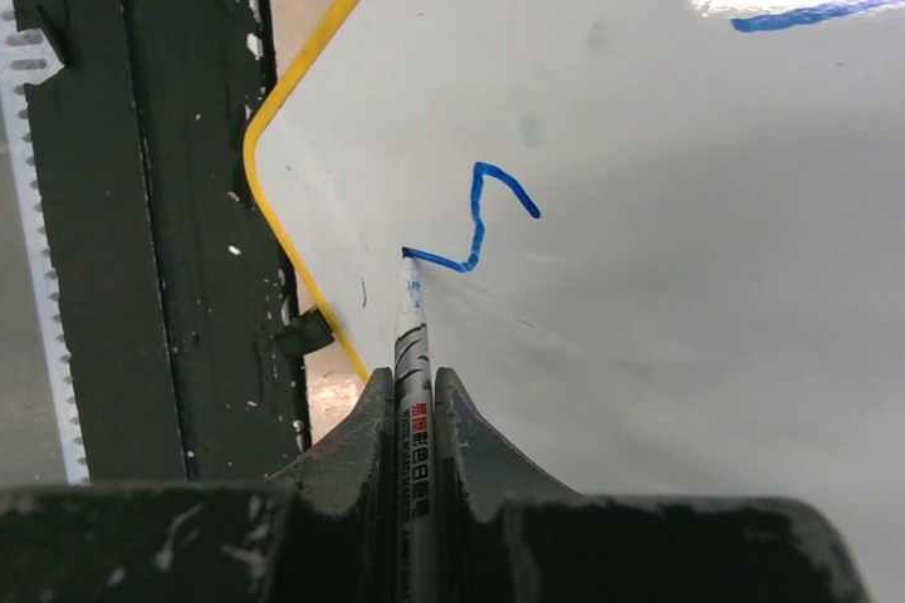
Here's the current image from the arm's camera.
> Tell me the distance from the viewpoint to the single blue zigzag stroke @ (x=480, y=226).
Roughly 0.167m from the viewpoint.
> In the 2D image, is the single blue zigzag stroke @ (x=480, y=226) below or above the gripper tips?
The single blue zigzag stroke @ (x=480, y=226) appears above the gripper tips in the 2D image.
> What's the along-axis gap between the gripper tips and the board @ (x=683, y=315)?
0.007m or so.
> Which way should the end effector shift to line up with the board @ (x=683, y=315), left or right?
Right, no doubt.
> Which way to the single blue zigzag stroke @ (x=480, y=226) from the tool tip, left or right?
Right, no doubt.
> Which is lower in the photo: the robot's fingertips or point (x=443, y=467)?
In the photo, point (x=443, y=467) appears lower than the robot's fingertips.
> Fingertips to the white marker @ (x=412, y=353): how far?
Approximately 0.008m.
